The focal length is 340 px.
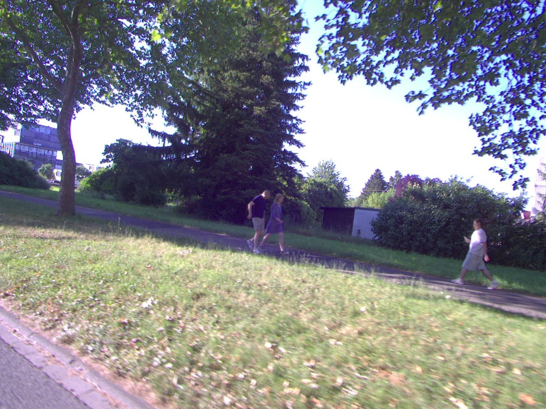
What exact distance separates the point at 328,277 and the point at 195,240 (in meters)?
4.84

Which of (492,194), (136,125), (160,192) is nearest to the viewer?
(136,125)

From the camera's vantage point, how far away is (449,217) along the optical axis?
18001 millimetres

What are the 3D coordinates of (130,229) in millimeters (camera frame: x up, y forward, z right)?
(-812, 11634, -4833)

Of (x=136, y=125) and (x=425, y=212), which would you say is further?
(x=425, y=212)

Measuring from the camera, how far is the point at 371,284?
22.5ft

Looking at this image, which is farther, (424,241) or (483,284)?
(424,241)

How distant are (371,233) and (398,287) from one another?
741 inches

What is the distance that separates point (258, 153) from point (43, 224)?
49.0 ft

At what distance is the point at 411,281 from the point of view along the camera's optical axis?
8.25 metres

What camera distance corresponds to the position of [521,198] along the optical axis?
18826 millimetres

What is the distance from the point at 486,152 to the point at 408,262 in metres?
4.90

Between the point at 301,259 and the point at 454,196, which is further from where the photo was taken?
the point at 454,196

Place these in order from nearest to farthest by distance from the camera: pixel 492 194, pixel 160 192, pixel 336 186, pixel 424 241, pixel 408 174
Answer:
pixel 424 241 → pixel 492 194 → pixel 160 192 → pixel 408 174 → pixel 336 186

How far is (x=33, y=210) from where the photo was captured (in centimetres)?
1367

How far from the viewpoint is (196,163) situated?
30335mm

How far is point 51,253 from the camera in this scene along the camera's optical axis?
6.51m

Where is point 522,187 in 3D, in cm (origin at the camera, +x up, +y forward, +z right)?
(41, 834, 636)

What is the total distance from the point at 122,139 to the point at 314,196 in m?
23.8

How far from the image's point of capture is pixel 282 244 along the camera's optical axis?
10.2 meters

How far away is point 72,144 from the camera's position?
12316 mm

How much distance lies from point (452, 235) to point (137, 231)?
1561cm

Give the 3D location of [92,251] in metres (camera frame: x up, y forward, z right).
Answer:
(-0.95, 7.23, -3.79)
